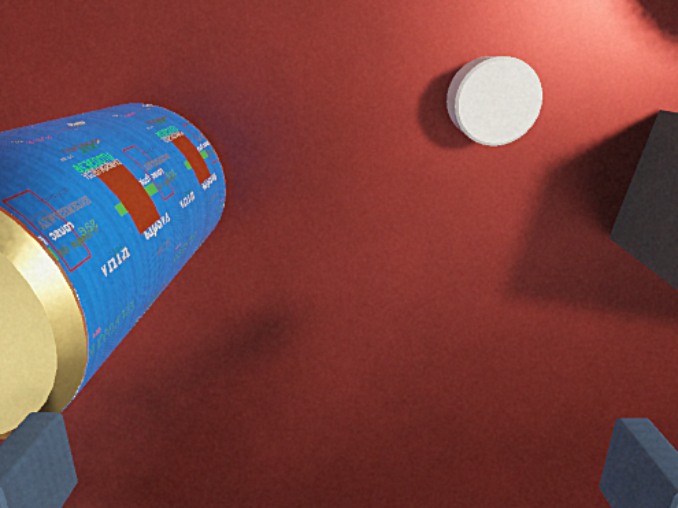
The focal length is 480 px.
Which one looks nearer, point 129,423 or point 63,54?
point 63,54

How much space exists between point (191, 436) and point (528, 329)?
0.187 meters

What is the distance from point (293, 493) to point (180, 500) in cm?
6.8

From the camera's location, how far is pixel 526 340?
0.234 m

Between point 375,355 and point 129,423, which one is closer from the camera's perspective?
point 375,355

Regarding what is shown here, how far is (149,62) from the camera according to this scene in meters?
0.192

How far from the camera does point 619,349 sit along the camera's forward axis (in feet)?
0.768

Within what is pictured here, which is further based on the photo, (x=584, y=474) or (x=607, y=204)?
(x=584, y=474)

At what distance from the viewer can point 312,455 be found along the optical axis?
0.882 feet

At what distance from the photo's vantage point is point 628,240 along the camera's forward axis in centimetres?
19.7

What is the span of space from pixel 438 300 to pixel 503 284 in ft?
0.099

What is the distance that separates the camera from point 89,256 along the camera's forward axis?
0.350ft

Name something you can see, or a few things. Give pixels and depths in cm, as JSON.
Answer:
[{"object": "can", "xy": [86, 244], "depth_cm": 10.7}, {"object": "cylinder", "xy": [495, 99], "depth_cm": 17.3}]

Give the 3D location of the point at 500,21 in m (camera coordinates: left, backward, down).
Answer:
(-0.061, -0.181, -0.087)

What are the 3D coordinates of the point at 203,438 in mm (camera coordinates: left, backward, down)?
(75, -268, 102)

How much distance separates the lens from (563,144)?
0.198m

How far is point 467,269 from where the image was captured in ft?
0.725

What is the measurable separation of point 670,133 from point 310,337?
173 mm
